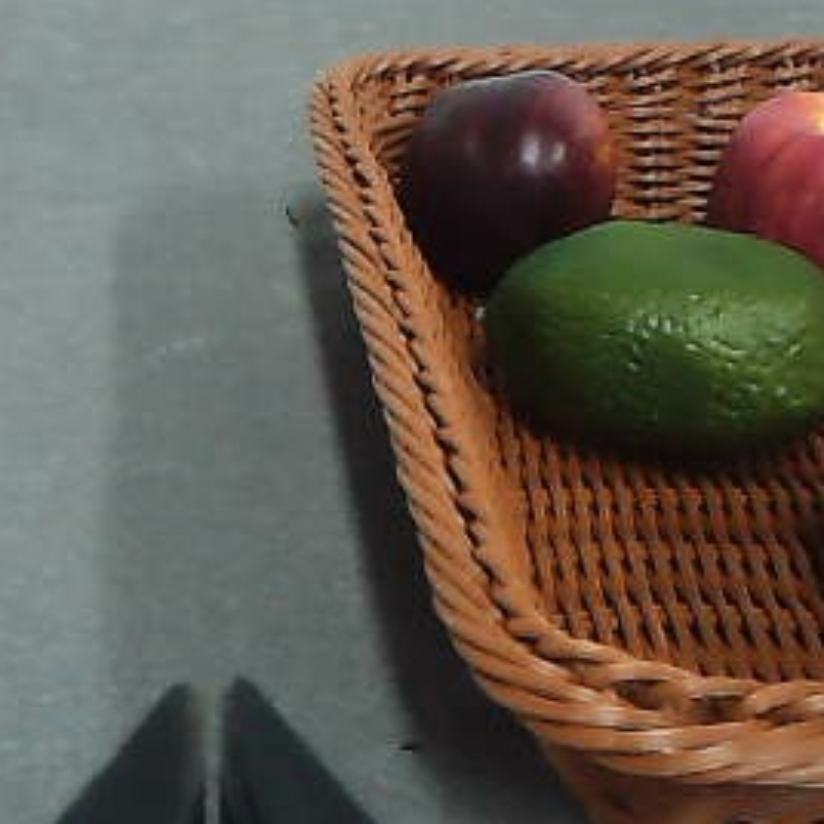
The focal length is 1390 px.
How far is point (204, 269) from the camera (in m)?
0.44
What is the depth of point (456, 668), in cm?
29.2
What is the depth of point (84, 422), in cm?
37.0
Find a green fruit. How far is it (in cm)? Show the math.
Position in the image: (671, 339)
Edges: (657, 451), (689, 226)
Size in pixels = sqrt((689 - 657)**2 + (451 - 226)**2) = 227 px
True size ~ 5.4 cm
Depth = focal length * true size / size in pixels = 1390 * 5.4 / 227 = 33.1 cm
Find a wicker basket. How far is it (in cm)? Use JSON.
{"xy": [637, 604], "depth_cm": 29.7}
